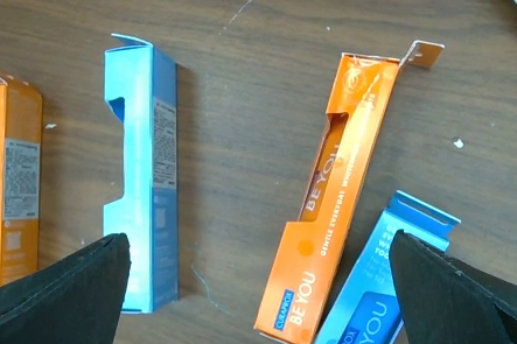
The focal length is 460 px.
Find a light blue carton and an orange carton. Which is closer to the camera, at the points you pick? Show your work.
Light blue carton: at (140, 75), depth ≈ 27.2 cm
Orange carton: at (312, 245), depth ≈ 24.2 cm
Compare the depths: 24.2 < 27.2
Closer: orange carton
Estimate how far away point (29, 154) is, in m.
0.319
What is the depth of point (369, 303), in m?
0.242
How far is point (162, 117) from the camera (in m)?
0.283
